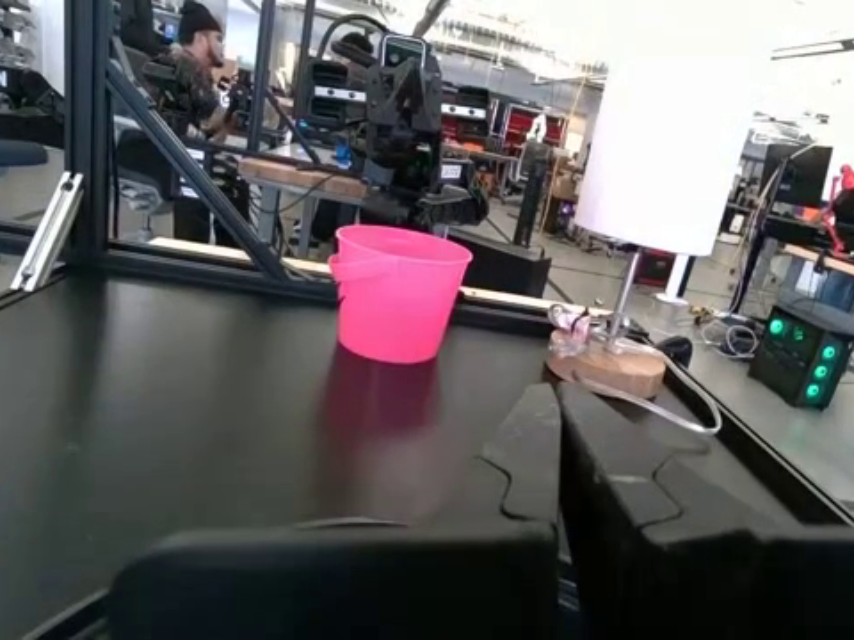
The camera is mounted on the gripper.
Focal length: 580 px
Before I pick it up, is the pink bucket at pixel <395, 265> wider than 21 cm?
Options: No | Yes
No
